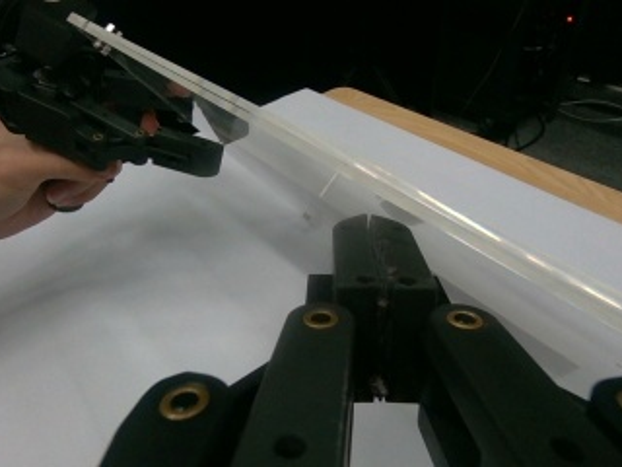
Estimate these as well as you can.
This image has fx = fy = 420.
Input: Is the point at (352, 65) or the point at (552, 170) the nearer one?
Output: point at (552, 170)
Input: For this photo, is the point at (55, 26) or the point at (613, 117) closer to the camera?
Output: point at (55, 26)
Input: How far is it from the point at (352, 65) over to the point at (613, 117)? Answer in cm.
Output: 112.0
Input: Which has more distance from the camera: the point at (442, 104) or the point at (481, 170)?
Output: point at (442, 104)
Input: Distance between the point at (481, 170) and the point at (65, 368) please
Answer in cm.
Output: 41.4
